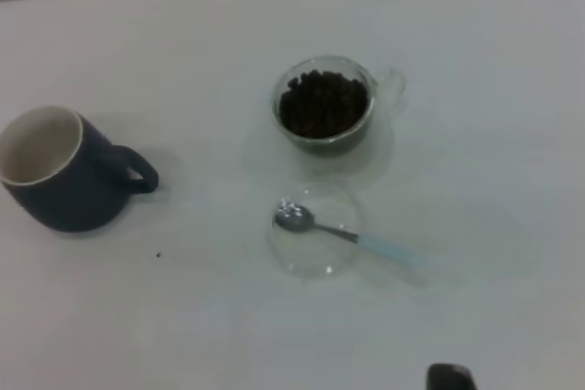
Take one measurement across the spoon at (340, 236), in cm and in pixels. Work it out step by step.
True size ≈ 12.5 cm
Edges: (277, 210), (410, 266)
Size in pixels = √((410 − 277)² + (266 − 210)²) = 144 px
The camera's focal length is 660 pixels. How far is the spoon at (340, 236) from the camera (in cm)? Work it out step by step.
Depth = focal length × true size / size in pixels = 660 × 12.5 / 144 = 57.3 cm
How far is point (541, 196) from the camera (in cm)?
54.4
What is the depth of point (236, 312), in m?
0.54
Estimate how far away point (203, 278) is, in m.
0.56
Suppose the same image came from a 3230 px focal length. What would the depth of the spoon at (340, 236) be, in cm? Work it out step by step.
Depth = focal length × true size / size in pixels = 3230 × 12.5 / 144 = 280.4 cm
